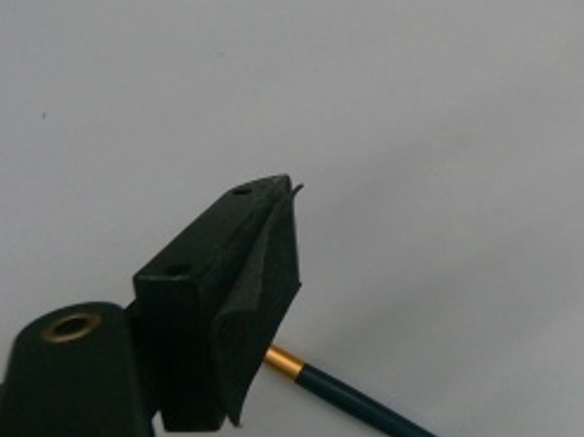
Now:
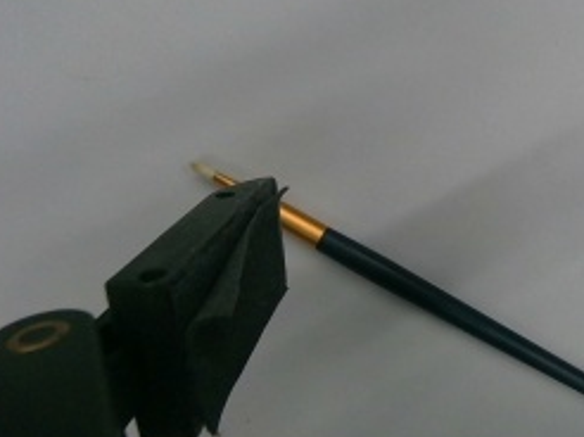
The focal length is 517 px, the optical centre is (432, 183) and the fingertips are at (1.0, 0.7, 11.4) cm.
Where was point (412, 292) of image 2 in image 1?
[380, 421]
